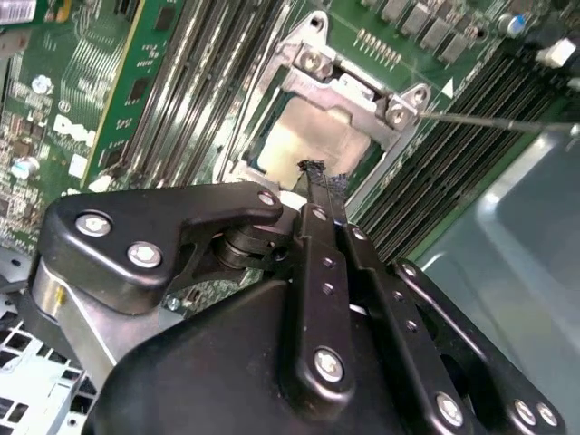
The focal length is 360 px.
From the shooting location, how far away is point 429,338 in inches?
3.27

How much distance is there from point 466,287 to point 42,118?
21.9 centimetres

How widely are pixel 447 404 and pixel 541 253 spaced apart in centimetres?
11.6

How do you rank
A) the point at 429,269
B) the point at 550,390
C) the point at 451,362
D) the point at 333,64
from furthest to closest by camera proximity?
the point at 429,269 → the point at 333,64 → the point at 550,390 → the point at 451,362

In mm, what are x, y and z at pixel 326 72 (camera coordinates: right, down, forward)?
(16, -62, 155)

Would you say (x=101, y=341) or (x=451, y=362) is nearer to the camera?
(x=101, y=341)

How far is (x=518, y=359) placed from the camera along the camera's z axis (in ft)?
0.448

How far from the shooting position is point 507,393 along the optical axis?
0.083 m

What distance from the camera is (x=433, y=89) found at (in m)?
0.161

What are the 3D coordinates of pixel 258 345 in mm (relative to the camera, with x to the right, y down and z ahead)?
(-6, 25, 68)

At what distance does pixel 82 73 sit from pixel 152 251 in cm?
12.8

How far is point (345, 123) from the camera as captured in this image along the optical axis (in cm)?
16.2

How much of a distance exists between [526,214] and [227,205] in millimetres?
143

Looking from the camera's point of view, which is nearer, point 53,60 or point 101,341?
point 101,341

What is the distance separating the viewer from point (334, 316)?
75 millimetres

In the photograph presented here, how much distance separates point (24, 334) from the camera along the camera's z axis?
0.779 ft

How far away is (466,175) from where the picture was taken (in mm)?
183

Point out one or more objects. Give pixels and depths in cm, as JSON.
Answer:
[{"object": "silvery windowed metal cover", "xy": [348, 91], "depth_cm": 15.5}, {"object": "dull silver square cpu", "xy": [287, 136], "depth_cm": 16.5}]
